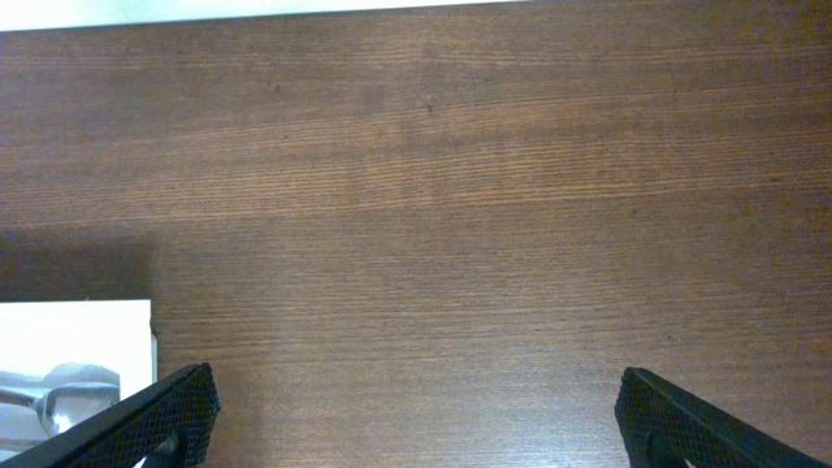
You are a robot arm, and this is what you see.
State the lateral offset of the spoon at (73, 402) with respect to the gripper tips.
229 mm left

What's the approach-axis offset to the spoon at (73, 402) from the fingertips?
134 mm

In the wrist-mounted camera's picture, how far above or below the tool's aim does the spoon at (73, 402) appear?
149 mm down

